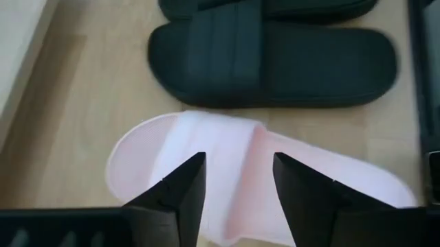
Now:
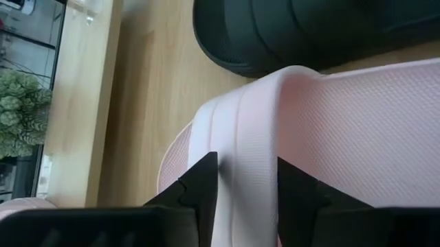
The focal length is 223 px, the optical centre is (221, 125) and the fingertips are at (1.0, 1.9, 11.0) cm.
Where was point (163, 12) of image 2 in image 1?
[102, 23]
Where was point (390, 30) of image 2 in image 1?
[273, 99]
